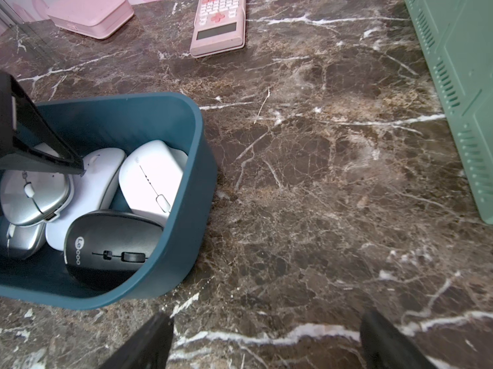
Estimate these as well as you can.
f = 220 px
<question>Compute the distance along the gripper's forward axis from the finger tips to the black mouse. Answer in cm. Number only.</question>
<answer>7.6</answer>
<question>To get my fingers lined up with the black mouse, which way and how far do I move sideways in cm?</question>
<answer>left by 11.7</answer>
